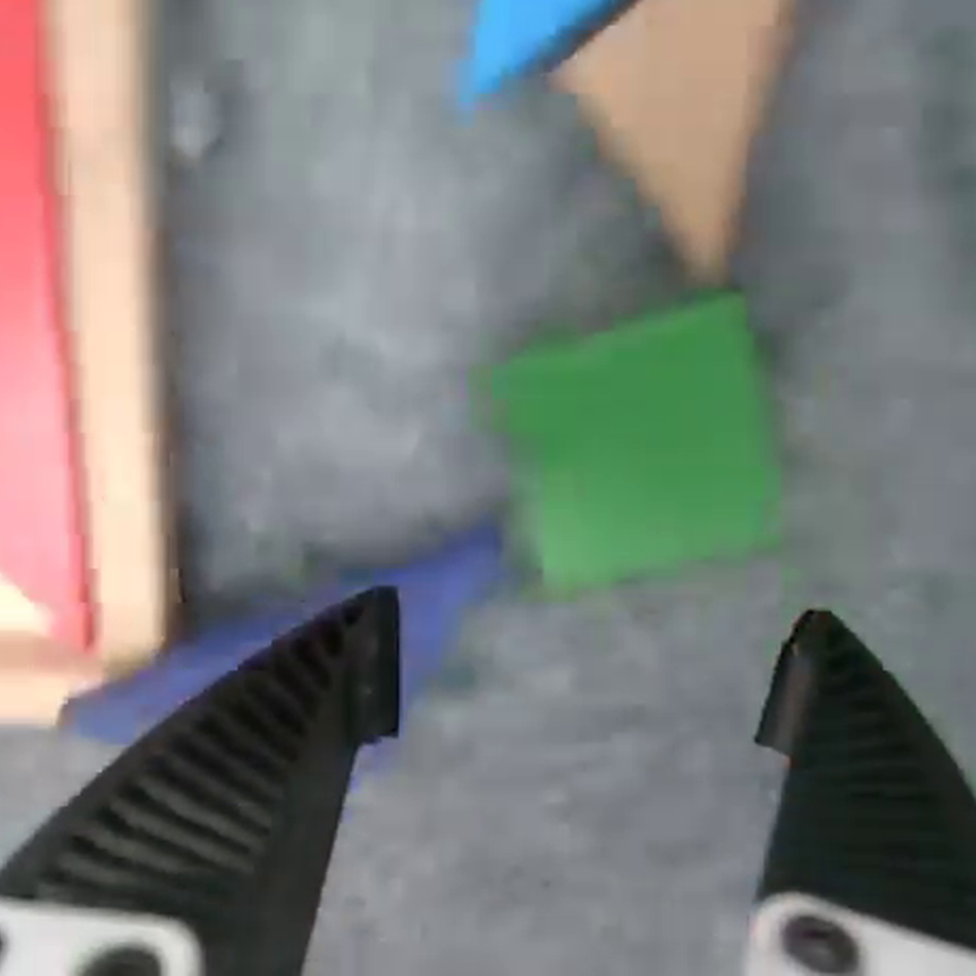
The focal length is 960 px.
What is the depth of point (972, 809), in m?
0.09
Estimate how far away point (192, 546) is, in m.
0.15
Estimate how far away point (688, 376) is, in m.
0.13
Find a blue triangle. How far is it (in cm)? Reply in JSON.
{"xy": [561, 13], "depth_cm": 11.7}
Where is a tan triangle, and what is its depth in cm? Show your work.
Pixel: (686, 117)
Opposite edges: (563, 66), (758, 120)
Span in the image = sqrt((758 - 563)**2 + (120 - 66)**2) = 202 px
True span ~ 2.6 cm
Distance = focal length * true span / span in the image = 960 * 2.6 / 202 = 12.4 cm
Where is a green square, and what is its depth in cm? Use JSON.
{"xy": [631, 444], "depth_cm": 13.5}
